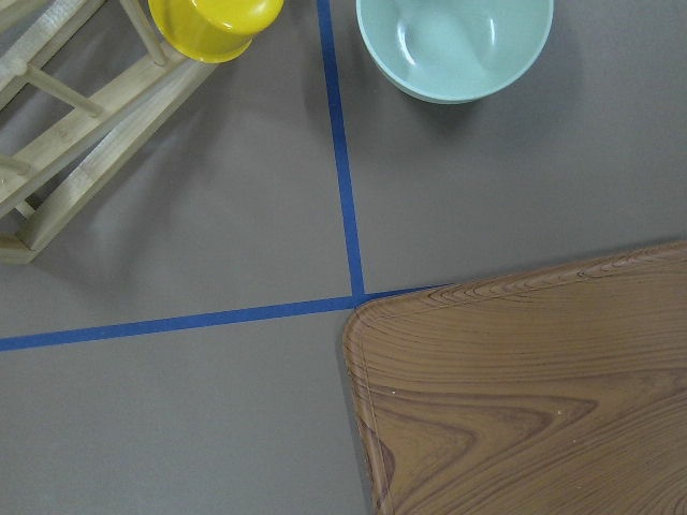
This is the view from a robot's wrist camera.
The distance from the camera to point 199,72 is 37.7 centimeters.
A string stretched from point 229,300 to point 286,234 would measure 6.9 centimeters.
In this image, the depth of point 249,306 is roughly 39.5 centimeters.
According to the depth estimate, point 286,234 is 39.6 centimeters from the camera.
